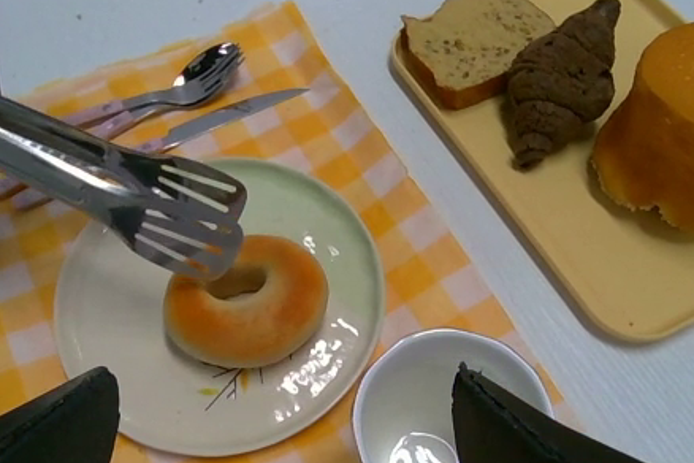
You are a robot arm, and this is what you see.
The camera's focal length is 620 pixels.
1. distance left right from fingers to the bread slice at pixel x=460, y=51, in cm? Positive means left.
-11.5
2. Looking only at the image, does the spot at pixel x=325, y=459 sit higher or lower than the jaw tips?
lower
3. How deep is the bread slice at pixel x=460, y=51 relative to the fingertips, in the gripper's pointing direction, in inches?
14.2
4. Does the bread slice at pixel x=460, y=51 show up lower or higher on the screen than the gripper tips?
higher
